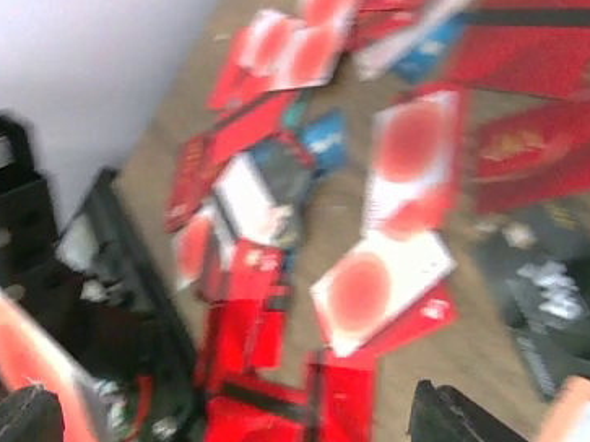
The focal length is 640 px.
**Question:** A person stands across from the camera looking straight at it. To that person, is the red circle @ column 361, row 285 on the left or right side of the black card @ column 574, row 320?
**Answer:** right

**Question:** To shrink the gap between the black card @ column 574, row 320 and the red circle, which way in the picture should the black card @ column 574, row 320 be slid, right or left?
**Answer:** left

